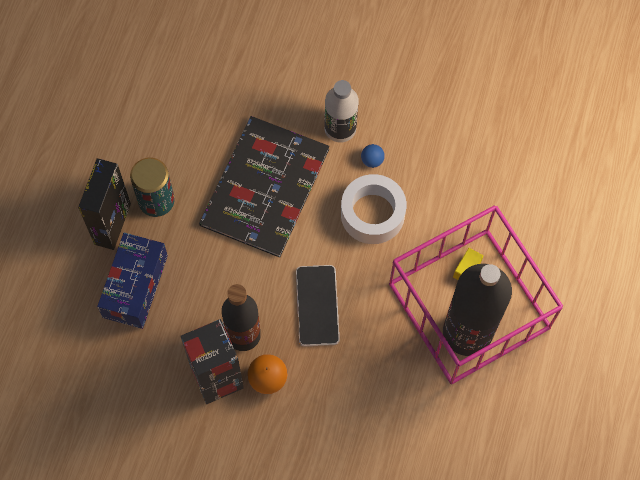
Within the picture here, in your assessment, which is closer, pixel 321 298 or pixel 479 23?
pixel 321 298

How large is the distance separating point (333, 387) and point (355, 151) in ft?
1.463

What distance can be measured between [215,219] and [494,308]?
0.565 meters

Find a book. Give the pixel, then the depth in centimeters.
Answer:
[264, 186], 240.4 centimeters

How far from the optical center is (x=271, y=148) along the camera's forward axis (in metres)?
2.431

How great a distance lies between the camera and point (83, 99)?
8.133ft

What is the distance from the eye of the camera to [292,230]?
2390mm

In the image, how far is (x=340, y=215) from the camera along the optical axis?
7.879ft

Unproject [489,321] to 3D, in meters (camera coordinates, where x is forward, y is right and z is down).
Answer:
(2.124, 0.270, 0.130)

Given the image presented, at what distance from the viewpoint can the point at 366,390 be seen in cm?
228.9

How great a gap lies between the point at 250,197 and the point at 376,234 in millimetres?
241

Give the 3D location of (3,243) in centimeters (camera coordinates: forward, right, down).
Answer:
(237.8, -56.4, 0.6)

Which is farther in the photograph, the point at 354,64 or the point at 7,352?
the point at 354,64

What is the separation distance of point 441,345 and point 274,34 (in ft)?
2.304

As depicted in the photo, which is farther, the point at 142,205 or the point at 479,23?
the point at 479,23

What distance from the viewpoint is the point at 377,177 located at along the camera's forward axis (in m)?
2.376

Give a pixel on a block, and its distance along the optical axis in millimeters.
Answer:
(468,261), 2335 millimeters

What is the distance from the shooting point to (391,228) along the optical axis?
234.2 cm

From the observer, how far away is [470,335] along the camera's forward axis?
86.53 inches
